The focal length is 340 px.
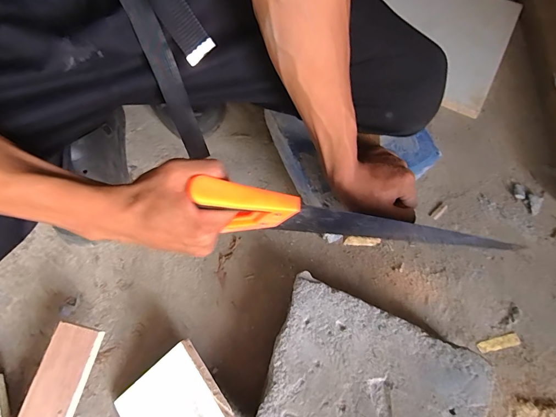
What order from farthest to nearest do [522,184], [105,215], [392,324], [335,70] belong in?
[522,184] > [392,324] > [335,70] > [105,215]

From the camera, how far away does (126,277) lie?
518 mm

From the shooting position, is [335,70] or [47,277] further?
[47,277]

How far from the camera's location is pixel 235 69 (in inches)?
13.80

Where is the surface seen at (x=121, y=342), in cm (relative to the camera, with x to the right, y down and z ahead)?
(-22.5, 19.2, 48.2)

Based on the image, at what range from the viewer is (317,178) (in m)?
0.481

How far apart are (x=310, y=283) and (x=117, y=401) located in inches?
11.65

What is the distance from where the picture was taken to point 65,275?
1.712ft

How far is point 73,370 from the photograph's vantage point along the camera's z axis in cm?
42.1

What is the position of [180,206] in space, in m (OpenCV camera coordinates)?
(-0.079, -0.002, 0.271)

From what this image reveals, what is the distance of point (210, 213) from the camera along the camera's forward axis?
28.3cm

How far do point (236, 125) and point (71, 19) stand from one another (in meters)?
0.308

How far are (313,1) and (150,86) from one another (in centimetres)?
19.1

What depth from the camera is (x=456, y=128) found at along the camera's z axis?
59.5 cm

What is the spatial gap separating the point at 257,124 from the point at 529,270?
1.607 feet

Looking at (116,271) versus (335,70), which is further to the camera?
(116,271)

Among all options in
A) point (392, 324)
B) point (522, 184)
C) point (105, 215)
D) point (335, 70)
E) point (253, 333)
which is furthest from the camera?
point (522, 184)

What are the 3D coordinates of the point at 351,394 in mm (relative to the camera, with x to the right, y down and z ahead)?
(84, 211, 381)

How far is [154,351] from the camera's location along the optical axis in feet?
1.560

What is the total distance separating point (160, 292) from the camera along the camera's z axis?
0.507 meters

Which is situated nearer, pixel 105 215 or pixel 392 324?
pixel 105 215

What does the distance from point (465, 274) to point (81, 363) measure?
539 millimetres

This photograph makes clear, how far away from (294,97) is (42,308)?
0.486m
